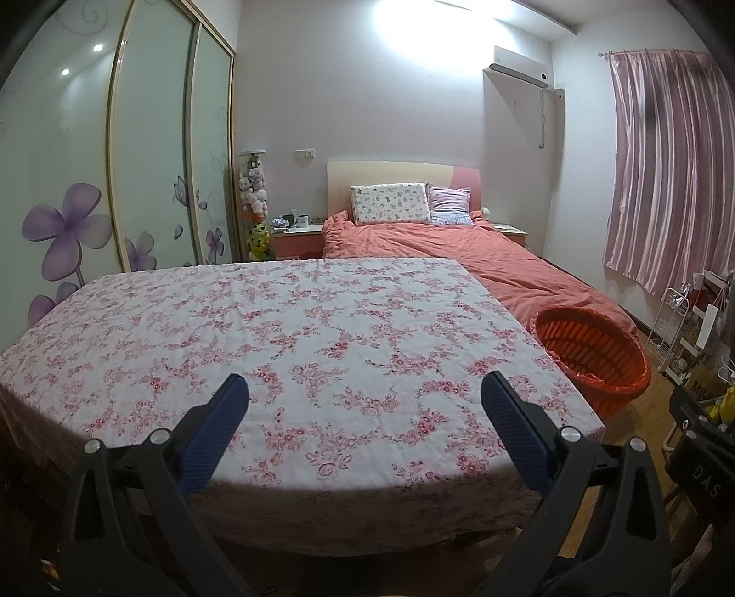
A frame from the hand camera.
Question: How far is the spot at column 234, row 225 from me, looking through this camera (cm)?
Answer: roughly 234.4 cm

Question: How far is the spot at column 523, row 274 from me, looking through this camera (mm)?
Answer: roughly 1387 mm

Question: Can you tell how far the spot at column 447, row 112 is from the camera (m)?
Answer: roughly 2.227 m

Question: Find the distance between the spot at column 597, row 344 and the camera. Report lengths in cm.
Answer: roughly 46.7 cm

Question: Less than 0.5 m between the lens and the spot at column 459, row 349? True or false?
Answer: true

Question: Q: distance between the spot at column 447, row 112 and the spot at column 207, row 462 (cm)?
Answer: roughly 298.6 cm

